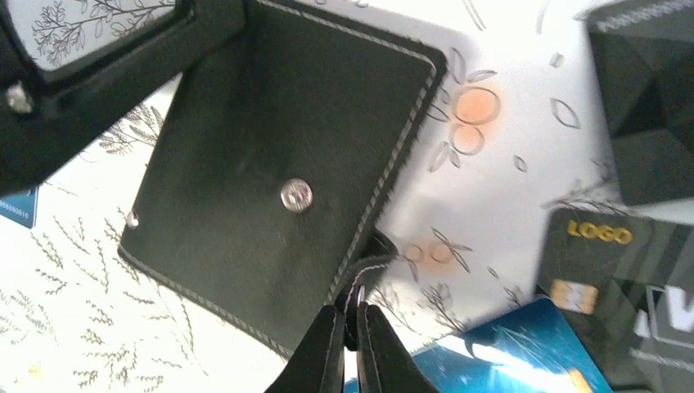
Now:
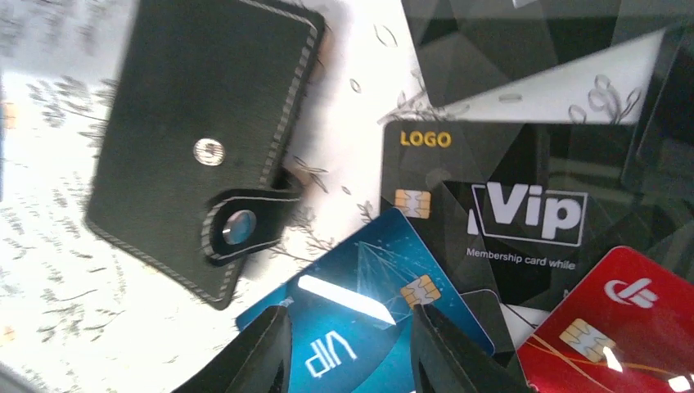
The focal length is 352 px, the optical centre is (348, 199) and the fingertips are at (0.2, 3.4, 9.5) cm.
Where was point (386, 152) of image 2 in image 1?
[549, 240]
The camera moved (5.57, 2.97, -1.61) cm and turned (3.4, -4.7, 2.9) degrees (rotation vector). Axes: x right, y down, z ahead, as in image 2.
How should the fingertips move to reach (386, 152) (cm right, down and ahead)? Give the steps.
Same point in image 1: (549, 240)
Lens distortion: small
Corrected for the turn = (549, 240) rotated by (-3.4, 4.7, -2.9) degrees = (594, 252)
Parallax in x = 594 - 386 = 208 px
Pixels from centre = 594 - 348 = 246 px
Depth = (focal length · move right - pixels from centre · move ahead) / parallax = (352 · 5.57 - 246 · (-1.61)) / 208 = (1960.64 - (-396.06)) / 208 = 2356.7 / 208 = 11.3 cm
Right of the camera = (x - centre x) · depth / focal length = (386 - 348) · 11.3 / 352 = 1.2 cm
Down from the camera = (y - centre y) · depth / focal length = (152 - 199) · 11.3 / 352 = -1.5 cm
Offset = (right, down, depth) - fingertips = (1.2, -1.5, 11.3) - (0.2, 3.4, 9.5) = (1.0, -4.9, 1.8) cm
Would closing now pinch that exact spot? no
